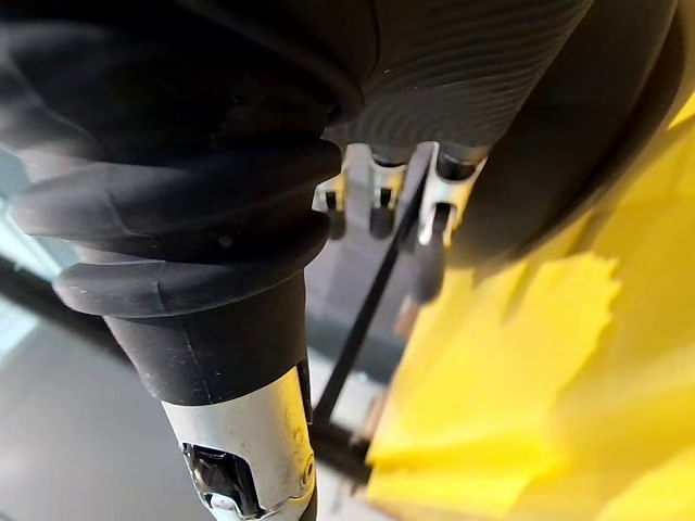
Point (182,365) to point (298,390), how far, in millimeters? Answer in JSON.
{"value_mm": 30}
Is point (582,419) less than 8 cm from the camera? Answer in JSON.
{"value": false}
